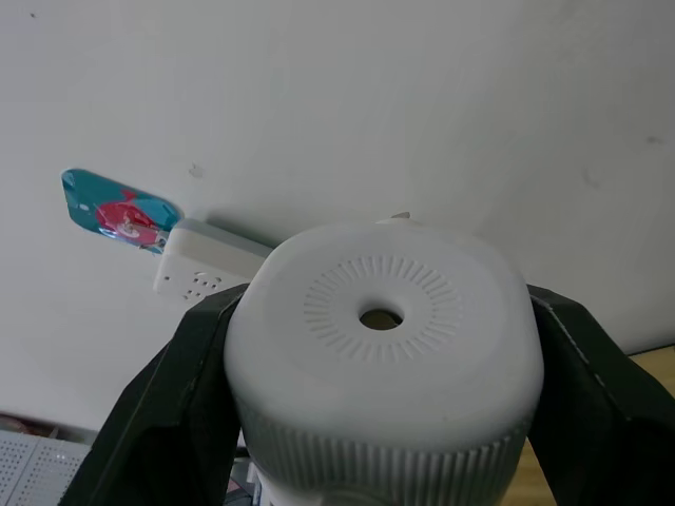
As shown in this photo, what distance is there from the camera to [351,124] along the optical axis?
8.00 inches

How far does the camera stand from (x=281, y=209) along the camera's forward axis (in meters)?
0.26

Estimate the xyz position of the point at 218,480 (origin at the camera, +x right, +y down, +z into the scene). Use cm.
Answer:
(-2.0, 3.8, 6.7)

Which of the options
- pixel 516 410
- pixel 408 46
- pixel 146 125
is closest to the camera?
pixel 516 410

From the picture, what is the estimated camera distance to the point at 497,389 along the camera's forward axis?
0.06 metres

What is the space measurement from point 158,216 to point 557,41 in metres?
0.25

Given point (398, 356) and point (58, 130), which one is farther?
point (58, 130)

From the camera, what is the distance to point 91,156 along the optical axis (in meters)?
0.25

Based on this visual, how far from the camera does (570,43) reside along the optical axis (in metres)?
0.16

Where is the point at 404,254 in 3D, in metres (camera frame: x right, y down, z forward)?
(0.014, 0.001, 0.086)

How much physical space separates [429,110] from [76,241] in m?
0.28

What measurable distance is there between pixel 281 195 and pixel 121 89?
10.0 centimetres

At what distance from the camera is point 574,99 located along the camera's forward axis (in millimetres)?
175

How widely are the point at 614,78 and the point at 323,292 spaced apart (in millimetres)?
165

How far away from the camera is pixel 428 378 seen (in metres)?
0.06

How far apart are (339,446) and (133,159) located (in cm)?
23.7

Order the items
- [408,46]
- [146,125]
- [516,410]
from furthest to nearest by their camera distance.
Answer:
1. [146,125]
2. [408,46]
3. [516,410]

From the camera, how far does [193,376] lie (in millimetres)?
62

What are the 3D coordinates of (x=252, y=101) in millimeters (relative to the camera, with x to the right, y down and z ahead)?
(-42, -73, 202)

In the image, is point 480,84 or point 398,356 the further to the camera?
point 480,84

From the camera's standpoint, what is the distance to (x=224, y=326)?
0.08m

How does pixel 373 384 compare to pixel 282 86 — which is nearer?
pixel 373 384

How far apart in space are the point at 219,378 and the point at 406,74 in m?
0.16
